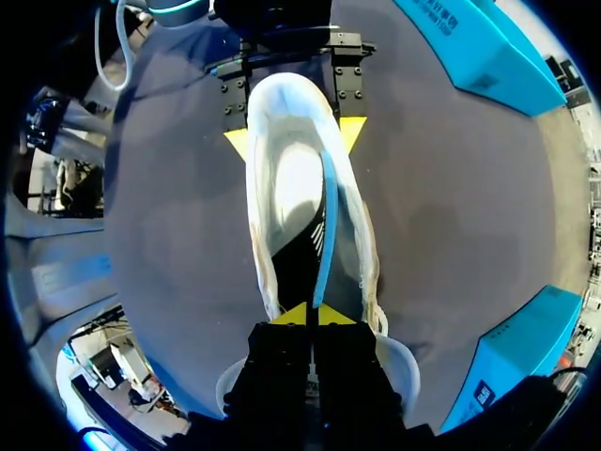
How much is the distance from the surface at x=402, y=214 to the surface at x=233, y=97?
Approximately 20.0 centimeters
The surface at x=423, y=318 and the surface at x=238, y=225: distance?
Approximately 25.3 centimeters
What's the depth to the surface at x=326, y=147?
Approximately 11.6 centimeters
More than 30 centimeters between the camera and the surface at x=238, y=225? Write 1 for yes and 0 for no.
0
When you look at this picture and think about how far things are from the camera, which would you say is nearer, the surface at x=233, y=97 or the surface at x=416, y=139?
The surface at x=233, y=97
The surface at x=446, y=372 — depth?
Approximately 21.7 centimeters
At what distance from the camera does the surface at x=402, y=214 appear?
Approximately 20.2 centimeters
